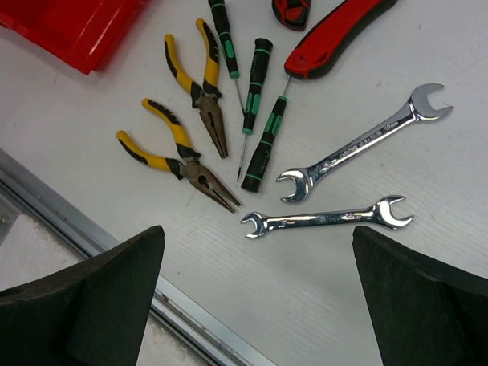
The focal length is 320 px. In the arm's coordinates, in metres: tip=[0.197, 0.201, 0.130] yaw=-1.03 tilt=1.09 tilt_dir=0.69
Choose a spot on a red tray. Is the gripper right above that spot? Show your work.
Red tray: pixel (75, 25)
Where the gripper would land: (303, 246)
Error right in the picture: about -0.286 m
Error up in the picture: about 0.292 m
Picture right, in the arm's axes = (cos(yaw), sin(yaw)) = (cos(-1.03), sin(-1.03)) = (0.515, -0.857)
Picture up, in the arm's axes = (-sin(yaw), cos(yaw)) = (0.857, 0.515)
Move = error right * picture right + error up * picture up = -0.286 * (0.515, -0.857) + 0.292 * (0.857, 0.515) = (0.103, 0.395) m
Target = tip + move = (0.197, 0.201) + (0.103, 0.395) = (0.300, 0.596) m
Length of the move = sqrt(0.103^2 + 0.395^2) = 0.408 m
Lined up (within 0.02 m)? 0.408 >= 0.02, so no
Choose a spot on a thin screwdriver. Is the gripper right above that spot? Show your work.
Thin screwdriver: pixel (261, 157)
Where the gripper would land: (303, 246)
Error right in the picture: about -0.035 m
Error up in the picture: about 0.082 m
Picture right, in the arm's axes = (cos(yaw), sin(yaw)) = (cos(-1.03), sin(-1.03)) = (0.515, -0.857)
Picture up, in the arm's axes = (-sin(yaw), cos(yaw)) = (0.857, 0.515)
Move = error right * picture right + error up * picture up = -0.035 * (0.515, -0.857) + 0.082 * (0.857, 0.515) = (0.052, 0.072) m
Target = tip + move = (0.197, 0.201) + (0.052, 0.072) = (0.249, 0.273) m
Length of the move = sqrt(0.052^2 + 0.072^2) = 0.089 m
Lined up (within 0.02 m)? 0.089 >= 0.02, so no
